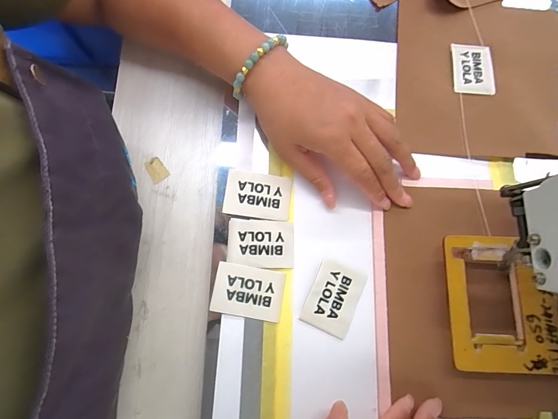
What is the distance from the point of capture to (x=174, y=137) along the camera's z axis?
32.0cm

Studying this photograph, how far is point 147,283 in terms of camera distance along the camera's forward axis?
28.5 centimetres

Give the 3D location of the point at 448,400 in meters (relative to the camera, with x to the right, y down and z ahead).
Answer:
(0.137, 0.155, 0.255)

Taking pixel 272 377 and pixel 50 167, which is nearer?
pixel 50 167

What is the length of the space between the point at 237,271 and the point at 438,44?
12.14 inches

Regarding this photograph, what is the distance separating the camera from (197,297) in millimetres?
283

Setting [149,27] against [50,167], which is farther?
[149,27]

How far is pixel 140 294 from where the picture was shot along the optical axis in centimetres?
28.3

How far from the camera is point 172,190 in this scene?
1.004 ft

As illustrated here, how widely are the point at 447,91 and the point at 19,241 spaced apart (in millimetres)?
372

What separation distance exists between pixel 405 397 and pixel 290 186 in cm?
19.7

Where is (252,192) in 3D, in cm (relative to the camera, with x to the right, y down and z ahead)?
(-2.4, -1.5, 28.1)

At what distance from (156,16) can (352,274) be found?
28.9 cm

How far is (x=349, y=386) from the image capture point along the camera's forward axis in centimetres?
25.3

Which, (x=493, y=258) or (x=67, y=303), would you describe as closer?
(x=67, y=303)

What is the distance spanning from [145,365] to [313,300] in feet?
0.510

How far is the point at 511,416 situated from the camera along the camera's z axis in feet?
0.834

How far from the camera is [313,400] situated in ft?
0.820

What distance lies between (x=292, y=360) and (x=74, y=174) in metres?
0.208

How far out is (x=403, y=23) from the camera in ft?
1.115

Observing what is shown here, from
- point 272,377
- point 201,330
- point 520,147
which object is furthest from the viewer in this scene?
point 520,147

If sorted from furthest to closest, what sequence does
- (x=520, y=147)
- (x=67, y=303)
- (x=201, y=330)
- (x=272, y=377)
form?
(x=520, y=147)
(x=201, y=330)
(x=272, y=377)
(x=67, y=303)

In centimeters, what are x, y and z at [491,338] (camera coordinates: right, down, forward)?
(16.9, 10.3, 25.1)
